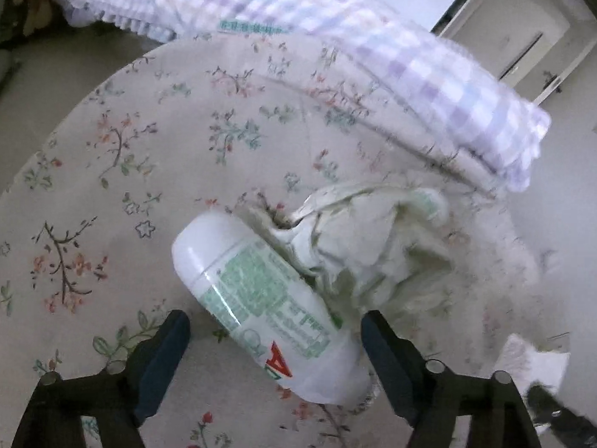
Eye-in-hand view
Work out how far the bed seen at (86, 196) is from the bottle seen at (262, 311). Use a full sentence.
Measured in 3D, the distance from the bed seen at (86, 196) to the bottle seen at (262, 311) is 10.7 centimeters.

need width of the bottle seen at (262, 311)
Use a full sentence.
The bottle seen at (262, 311) is roughly 3.5 centimeters across.

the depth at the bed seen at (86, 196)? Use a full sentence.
Measured from the camera, the bed seen at (86, 196) is 10.7 centimeters away.

